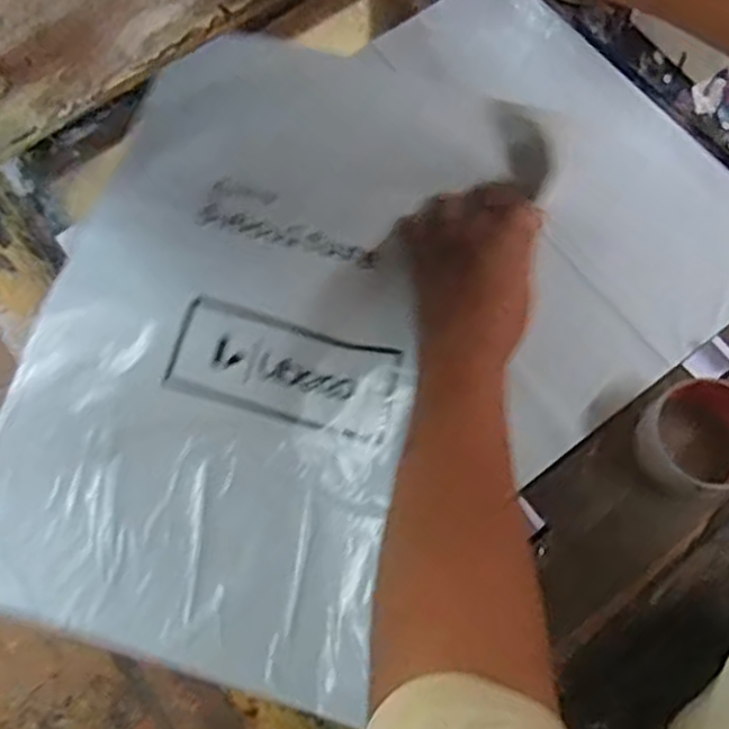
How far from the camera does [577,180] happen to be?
676 millimetres

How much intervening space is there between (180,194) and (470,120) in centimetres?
24.7

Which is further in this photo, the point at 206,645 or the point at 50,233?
the point at 50,233

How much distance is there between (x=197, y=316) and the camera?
61.6cm

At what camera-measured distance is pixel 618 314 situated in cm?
65.4

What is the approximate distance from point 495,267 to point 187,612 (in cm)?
32.6

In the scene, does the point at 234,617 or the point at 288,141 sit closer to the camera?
the point at 234,617

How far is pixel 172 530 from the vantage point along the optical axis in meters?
0.586

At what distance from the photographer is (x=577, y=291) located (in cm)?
65.9

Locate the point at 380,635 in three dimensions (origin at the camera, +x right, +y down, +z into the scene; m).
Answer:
(0.007, 0.122, 0.359)

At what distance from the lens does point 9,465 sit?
1.959ft

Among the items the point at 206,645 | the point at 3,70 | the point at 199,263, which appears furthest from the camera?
the point at 199,263

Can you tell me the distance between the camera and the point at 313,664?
0.557 metres

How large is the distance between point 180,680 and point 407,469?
0.257 metres

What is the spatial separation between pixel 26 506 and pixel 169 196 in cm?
26.6

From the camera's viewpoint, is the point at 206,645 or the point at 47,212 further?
the point at 47,212

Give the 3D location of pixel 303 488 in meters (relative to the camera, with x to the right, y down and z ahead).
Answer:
(-0.046, 0.094, 0.595)

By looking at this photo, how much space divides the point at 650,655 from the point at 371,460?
0.238m

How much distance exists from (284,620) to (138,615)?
0.343 ft

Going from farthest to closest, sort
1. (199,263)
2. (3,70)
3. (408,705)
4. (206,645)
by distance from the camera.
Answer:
1. (199,263)
2. (206,645)
3. (408,705)
4. (3,70)

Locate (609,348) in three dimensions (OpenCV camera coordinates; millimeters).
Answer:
(199, -14, 648)

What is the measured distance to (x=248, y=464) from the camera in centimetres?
60.1

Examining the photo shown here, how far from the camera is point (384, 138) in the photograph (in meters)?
0.662
